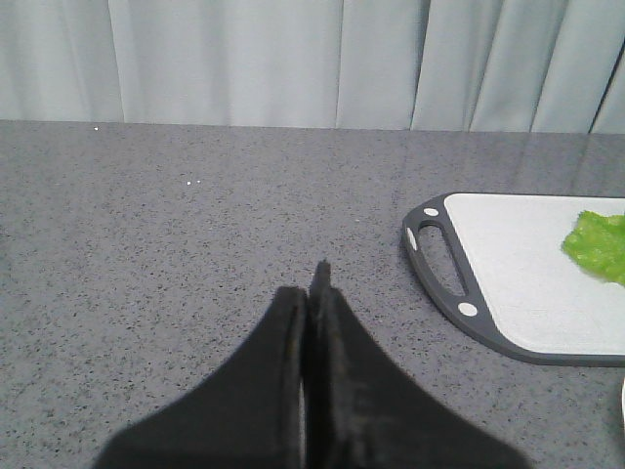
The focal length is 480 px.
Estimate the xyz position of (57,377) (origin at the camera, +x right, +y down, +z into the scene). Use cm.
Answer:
(-17.7, 11.4, 33.3)

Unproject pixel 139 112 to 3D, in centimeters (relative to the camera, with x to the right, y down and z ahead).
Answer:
(-25.6, -14.7, 70.7)

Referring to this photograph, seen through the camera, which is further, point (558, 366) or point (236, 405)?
point (558, 366)

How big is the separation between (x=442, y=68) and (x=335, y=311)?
2.092ft

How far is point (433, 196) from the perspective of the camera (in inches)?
22.26

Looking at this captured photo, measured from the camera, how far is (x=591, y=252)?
18.11 inches

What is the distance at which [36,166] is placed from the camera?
0.593 meters

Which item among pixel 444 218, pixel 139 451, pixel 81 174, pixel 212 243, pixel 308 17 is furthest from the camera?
pixel 308 17

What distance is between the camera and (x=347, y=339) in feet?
0.301

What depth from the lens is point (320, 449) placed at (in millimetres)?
78

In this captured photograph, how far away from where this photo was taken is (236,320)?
38.3 cm

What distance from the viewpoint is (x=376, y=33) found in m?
0.651

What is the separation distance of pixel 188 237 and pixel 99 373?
16.8 cm

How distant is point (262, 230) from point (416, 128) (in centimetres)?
34.6

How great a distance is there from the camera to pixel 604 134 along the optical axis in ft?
2.445

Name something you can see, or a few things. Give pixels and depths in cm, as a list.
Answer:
- lettuce [597,243]: 46.8 cm

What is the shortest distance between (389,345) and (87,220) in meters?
0.333

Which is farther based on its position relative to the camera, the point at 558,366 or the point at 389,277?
the point at 389,277
